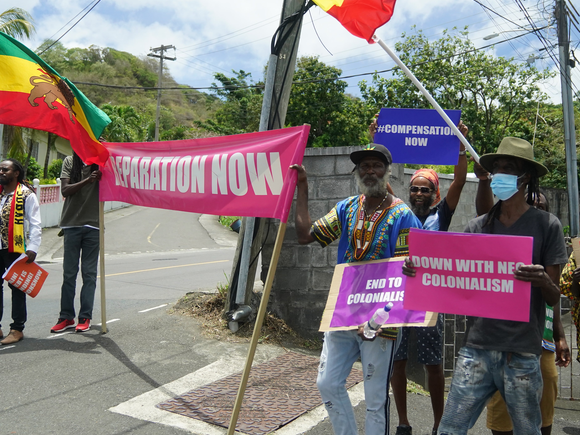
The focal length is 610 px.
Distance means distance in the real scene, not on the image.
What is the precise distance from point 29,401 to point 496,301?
3627 millimetres

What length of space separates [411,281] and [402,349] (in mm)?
1297

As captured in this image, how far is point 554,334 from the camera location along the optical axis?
366 centimetres

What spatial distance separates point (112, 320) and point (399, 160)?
4249mm

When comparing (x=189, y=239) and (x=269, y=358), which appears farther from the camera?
(x=189, y=239)

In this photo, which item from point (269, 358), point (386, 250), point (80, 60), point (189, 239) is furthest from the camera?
point (80, 60)

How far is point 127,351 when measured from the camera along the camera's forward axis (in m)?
6.09

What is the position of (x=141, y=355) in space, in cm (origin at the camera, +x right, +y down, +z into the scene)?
(-140, 130, 597)

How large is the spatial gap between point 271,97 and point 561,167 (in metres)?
25.1

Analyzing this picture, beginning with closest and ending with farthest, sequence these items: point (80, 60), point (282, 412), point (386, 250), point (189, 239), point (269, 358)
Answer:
point (386, 250) → point (282, 412) → point (269, 358) → point (189, 239) → point (80, 60)

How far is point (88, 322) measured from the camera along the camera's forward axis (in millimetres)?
6800

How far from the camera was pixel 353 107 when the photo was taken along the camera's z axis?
33.4 meters

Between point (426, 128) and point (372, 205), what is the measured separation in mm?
1630

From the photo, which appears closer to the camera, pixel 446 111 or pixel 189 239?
pixel 446 111

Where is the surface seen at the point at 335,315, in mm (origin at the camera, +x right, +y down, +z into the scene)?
(280, 585, 3653)

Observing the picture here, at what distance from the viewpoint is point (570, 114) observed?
661 inches

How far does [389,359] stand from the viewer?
11.7ft

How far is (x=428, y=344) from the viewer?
4.21 m

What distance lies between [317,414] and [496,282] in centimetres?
227

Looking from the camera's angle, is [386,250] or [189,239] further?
[189,239]

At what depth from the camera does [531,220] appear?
119 inches

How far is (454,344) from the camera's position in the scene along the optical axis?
561 centimetres

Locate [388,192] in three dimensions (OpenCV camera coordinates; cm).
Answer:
(64, -17, 392)
